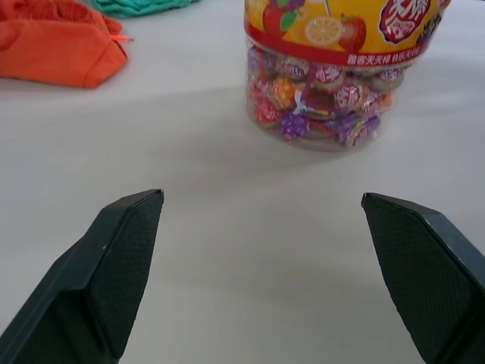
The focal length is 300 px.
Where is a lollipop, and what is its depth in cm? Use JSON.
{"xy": [295, 124], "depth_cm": 23.8}
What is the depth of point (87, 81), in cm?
30.9
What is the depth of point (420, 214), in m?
0.07
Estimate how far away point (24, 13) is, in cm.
31.3
